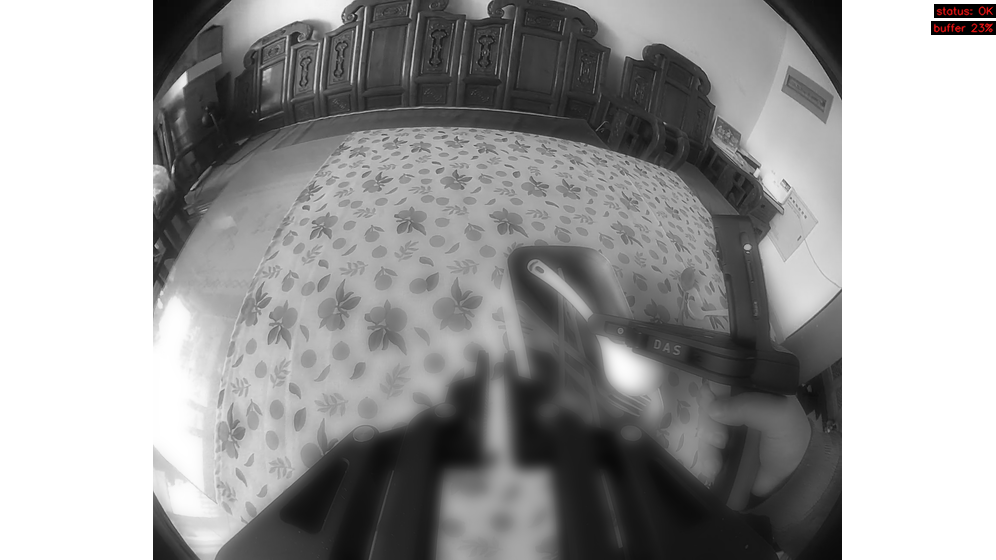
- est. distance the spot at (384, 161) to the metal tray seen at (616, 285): 46.3 centimeters
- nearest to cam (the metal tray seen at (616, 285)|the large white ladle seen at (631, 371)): the large white ladle
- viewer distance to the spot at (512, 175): 45.2 centimeters
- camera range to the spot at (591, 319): 22.5 centimeters
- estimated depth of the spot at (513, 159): 49.2 centimeters
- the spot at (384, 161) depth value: 44.0 centimeters
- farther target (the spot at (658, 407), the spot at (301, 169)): the spot at (301, 169)
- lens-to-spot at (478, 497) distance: 18.0 centimeters
